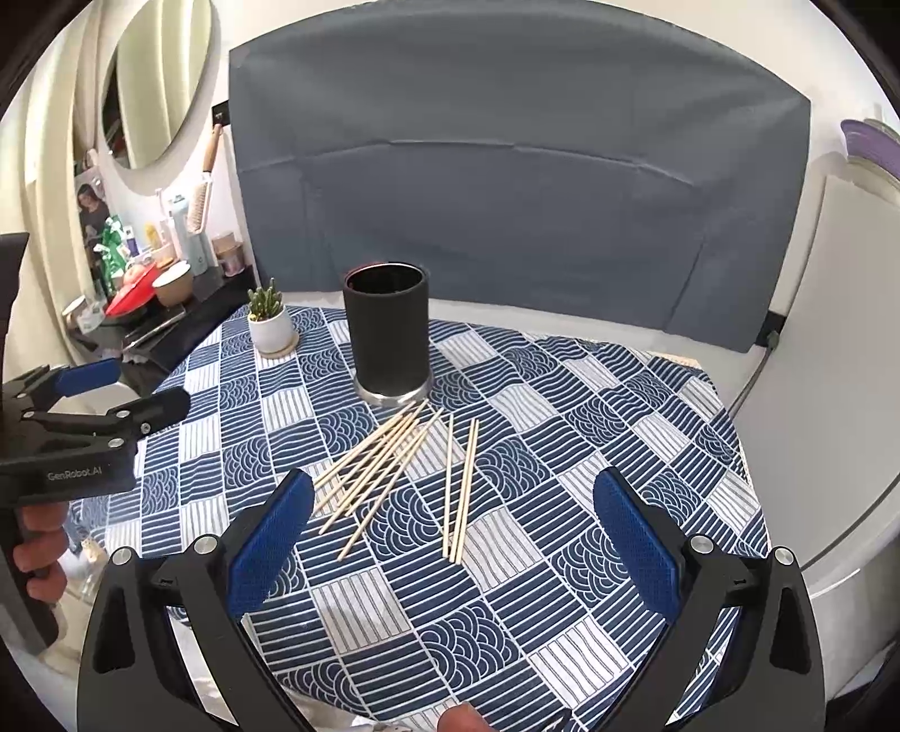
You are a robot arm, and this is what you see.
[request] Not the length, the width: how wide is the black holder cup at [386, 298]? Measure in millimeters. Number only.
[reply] 100
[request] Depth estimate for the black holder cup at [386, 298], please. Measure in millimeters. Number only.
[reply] 378
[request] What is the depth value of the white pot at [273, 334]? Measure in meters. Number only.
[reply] 0.525
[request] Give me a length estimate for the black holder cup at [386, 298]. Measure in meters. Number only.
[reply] 0.197
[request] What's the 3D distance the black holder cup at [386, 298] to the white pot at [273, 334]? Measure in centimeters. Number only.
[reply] 26.8
